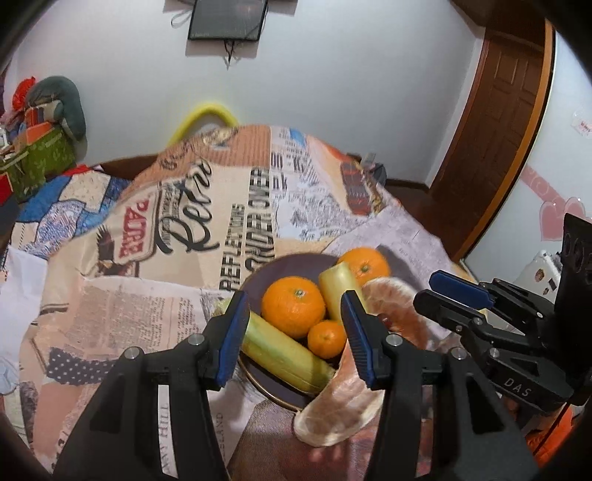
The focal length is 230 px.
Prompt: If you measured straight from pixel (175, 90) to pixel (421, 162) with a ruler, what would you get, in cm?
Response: 219.9 centimeters.

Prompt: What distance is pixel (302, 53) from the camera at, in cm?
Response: 104.2 centimeters.

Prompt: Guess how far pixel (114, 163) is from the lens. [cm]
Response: 62.5 centimeters.

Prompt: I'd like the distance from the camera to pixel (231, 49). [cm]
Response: 91.2 centimeters.

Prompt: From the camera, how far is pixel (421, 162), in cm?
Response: 196.3 centimeters.

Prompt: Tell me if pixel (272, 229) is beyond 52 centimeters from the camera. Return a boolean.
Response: False

